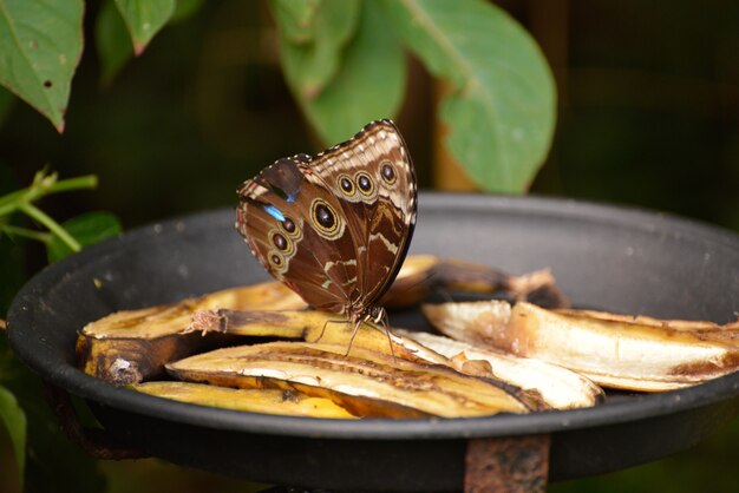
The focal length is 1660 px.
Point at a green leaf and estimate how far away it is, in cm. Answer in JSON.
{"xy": [84, 232], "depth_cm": 78.9}
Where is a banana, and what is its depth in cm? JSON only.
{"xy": [351, 380], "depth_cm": 60.3}
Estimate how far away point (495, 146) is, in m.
0.812
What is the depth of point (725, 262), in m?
0.736
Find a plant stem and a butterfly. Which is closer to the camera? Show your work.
Plant stem: at (50, 225), depth ≈ 75.8 cm
Butterfly: at (335, 221), depth ≈ 66.1 cm
Compare the depths: 66.1 < 75.8
Answer: butterfly
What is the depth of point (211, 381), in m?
0.628
